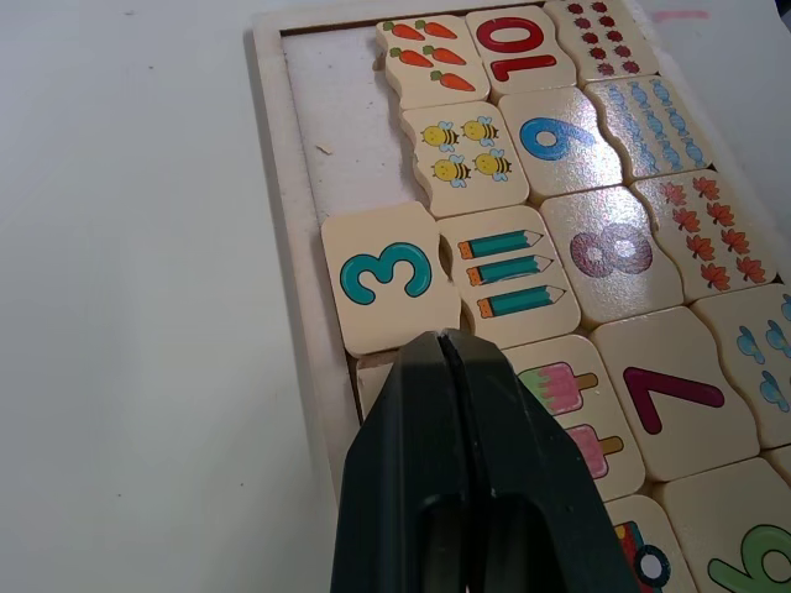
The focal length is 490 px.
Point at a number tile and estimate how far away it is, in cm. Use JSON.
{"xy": [690, 423], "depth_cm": 10.6}
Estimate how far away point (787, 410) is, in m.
0.109
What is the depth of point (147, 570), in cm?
9.4
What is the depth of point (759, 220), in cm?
13.1
